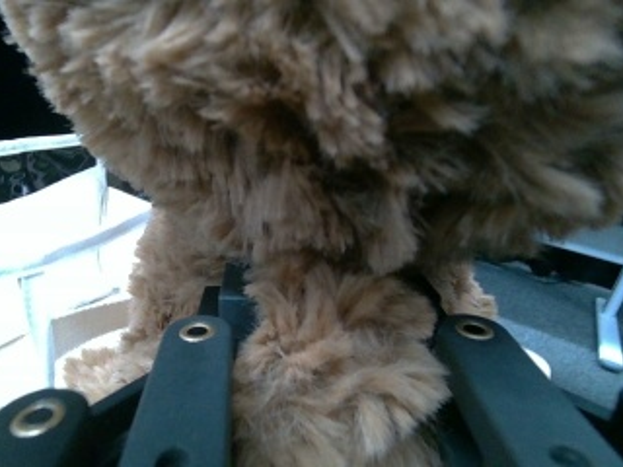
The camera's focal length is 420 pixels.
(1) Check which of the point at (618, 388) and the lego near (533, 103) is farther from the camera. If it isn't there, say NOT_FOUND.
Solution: NOT_FOUND
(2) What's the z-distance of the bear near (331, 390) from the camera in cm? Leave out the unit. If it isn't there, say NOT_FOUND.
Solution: 6.5
